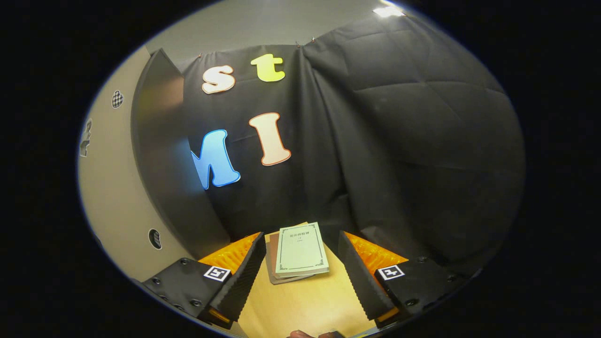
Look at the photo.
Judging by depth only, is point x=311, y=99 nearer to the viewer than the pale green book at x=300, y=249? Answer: no
